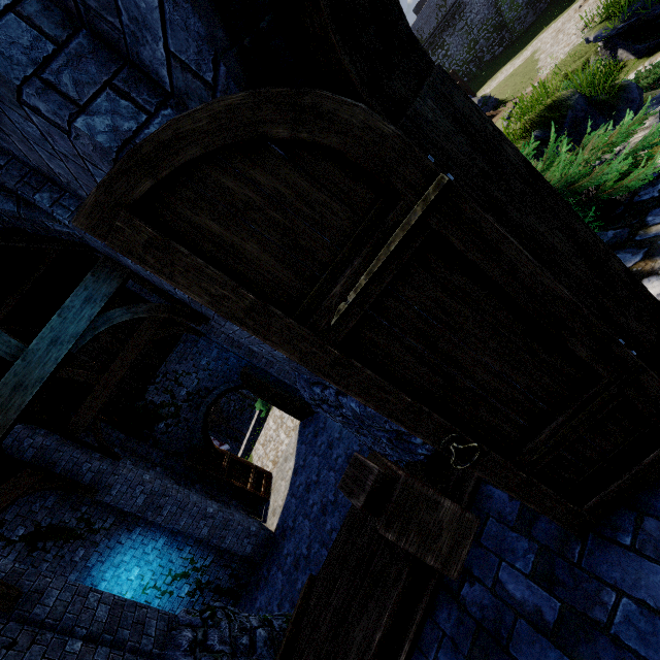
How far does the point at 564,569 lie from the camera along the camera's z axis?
68.4 inches

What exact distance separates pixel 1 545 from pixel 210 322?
8828 mm

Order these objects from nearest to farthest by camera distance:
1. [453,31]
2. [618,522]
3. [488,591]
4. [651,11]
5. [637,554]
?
[637,554]
[618,522]
[488,591]
[651,11]
[453,31]

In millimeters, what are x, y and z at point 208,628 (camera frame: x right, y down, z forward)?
(-1952, 4810, 5316)

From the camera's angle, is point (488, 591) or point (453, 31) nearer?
point (488, 591)

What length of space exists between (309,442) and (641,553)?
11.6 meters

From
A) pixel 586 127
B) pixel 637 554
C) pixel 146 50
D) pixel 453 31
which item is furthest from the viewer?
pixel 453 31

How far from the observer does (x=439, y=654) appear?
200cm

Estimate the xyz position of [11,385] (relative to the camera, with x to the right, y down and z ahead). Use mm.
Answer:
(-4131, 716, 4285)

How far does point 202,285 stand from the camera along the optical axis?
1.11 m

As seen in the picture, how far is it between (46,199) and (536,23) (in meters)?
48.3

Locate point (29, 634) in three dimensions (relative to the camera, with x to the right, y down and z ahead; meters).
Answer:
(-3.68, 3.73, 4.04)

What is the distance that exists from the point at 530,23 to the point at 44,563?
5519 centimetres

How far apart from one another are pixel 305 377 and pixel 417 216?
4610 mm

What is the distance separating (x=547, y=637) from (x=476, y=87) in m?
50.9

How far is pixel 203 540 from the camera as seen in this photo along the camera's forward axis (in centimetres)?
1005

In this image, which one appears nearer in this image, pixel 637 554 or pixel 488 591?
pixel 637 554

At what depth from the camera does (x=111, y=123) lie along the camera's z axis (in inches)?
52.5

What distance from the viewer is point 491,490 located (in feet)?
7.57

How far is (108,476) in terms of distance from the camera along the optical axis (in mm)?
9016

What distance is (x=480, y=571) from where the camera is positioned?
2074mm

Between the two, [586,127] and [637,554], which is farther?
[586,127]

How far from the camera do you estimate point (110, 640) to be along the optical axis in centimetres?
455
